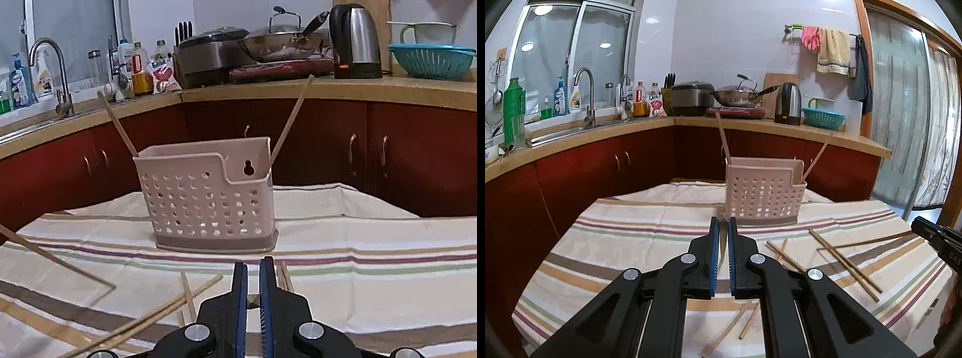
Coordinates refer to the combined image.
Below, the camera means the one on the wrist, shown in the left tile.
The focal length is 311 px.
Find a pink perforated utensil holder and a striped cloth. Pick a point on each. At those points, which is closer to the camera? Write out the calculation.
Pink perforated utensil holder: at (209, 203), depth ~ 40.4 cm
Striped cloth: at (452, 258), depth ~ 34.0 cm
Depths: 34.0 < 40.4
Answer: striped cloth
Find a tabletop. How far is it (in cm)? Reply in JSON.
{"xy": [427, 309], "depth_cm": 27.4}
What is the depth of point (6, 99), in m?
1.038
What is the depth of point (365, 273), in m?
0.350
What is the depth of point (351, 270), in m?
0.354
